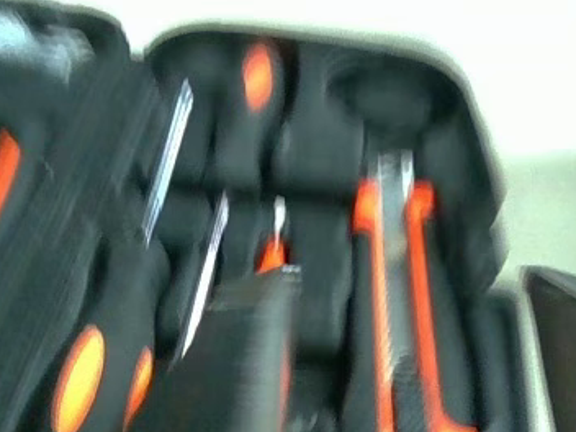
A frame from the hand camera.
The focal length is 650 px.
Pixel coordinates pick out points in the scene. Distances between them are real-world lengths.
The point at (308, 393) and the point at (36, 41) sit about 19 centimeters from each other.
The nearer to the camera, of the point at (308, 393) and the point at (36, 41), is the point at (308, 393).
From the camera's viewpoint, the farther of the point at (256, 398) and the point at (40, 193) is the point at (40, 193).
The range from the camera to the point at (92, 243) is 20 centimeters.
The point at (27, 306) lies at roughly 18 centimeters from the camera.
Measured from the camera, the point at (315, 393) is 18 centimeters away.
